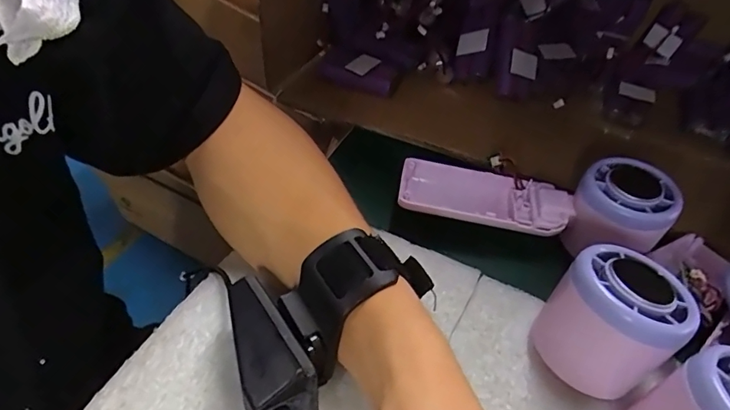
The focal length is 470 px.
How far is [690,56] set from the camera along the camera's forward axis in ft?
1.48

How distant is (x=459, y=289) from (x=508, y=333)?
0.119 ft

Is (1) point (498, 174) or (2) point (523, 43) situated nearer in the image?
(1) point (498, 174)

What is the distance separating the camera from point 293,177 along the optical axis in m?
0.25

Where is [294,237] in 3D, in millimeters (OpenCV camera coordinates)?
(-34, 15, 224)

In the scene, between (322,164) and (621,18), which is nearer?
(322,164)

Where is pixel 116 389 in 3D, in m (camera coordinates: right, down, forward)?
(-0.117, 0.087, 0.219)

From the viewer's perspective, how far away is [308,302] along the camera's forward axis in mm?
216

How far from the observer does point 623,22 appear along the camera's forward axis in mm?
491

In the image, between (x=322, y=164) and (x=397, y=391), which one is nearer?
(x=397, y=391)

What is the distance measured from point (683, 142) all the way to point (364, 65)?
0.932 ft

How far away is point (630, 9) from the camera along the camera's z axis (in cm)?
48.9

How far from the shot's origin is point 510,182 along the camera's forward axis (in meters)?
0.32

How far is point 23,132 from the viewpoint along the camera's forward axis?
8.59 inches

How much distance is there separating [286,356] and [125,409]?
0.279 ft

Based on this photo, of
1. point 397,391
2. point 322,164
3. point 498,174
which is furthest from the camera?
point 498,174

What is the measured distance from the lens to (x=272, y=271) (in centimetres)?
24.3

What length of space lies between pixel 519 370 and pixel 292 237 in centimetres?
13.5

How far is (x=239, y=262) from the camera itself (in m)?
0.27

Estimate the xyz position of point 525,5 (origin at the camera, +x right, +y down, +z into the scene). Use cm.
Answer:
(14.6, -18.1, 42.2)

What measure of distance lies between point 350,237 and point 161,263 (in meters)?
1.03

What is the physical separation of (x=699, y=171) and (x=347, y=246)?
33.0 cm

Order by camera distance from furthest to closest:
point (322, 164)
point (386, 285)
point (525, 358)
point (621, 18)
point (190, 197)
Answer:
point (190, 197) > point (621, 18) > point (322, 164) > point (525, 358) > point (386, 285)
